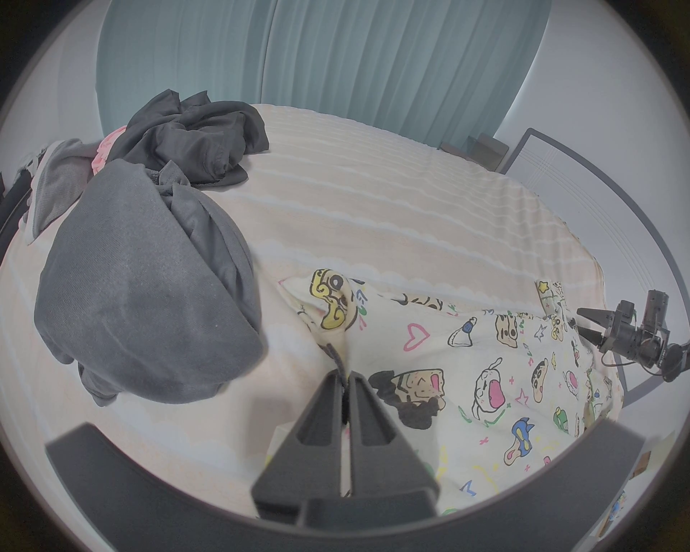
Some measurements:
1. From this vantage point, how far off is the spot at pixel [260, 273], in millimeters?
139 mm
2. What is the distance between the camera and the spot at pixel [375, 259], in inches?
7.1 in
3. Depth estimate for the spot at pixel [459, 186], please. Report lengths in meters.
0.451 m
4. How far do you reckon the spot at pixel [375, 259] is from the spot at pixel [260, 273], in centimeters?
10.6 cm
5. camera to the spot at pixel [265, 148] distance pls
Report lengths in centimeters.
28.7 cm
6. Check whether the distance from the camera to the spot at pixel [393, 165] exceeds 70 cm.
no
